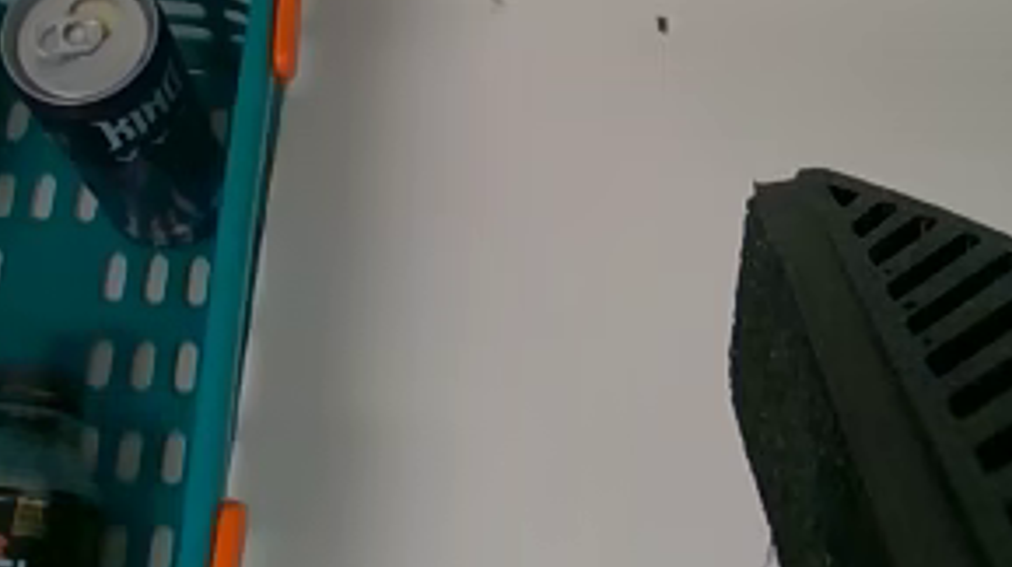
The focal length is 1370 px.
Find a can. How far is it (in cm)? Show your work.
Position in the image: (89, 50)
Edges: (56, 139), (188, 73)
Size in the image = sqrt((188 - 56)**2 + (139 - 73)**2) = 148 px
True size ~ 5.1 cm
Depth = focal length * true size / size in the image = 1370 * 5.1 / 148 = 47.2 cm
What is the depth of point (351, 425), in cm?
42.4
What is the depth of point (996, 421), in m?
0.09
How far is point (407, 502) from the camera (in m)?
0.41
